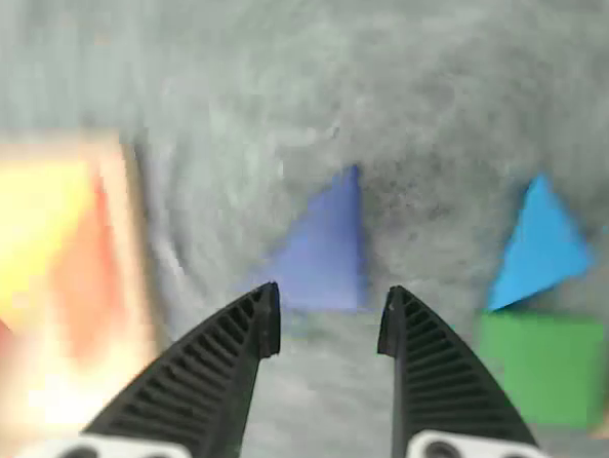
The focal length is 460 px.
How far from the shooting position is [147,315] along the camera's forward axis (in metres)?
0.18

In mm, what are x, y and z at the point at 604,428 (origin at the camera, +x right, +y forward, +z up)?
(98, 148, -65)

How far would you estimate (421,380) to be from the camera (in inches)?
3.69

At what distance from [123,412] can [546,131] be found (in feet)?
0.48

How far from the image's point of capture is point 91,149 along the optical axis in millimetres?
180

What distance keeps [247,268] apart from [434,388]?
0.10 m

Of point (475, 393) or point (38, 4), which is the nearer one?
point (475, 393)

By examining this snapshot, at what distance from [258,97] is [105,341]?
0.374 feet

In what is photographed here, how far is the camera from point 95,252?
17.8 centimetres

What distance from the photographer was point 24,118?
0.607ft

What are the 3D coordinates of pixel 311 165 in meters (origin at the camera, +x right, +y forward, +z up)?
(0.002, 0.166, 0.023)

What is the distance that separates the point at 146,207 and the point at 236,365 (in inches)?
3.99

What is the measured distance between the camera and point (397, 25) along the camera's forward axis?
156mm

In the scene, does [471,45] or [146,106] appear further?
[146,106]

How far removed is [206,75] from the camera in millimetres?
169

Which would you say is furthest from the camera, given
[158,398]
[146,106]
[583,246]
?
[146,106]

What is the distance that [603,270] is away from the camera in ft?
0.49

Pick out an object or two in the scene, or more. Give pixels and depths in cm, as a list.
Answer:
- green square [539, 370]: 15.1 cm
- light blue triangle [537, 249]: 14.8 cm
- dark blue triangle [324, 255]: 16.8 cm
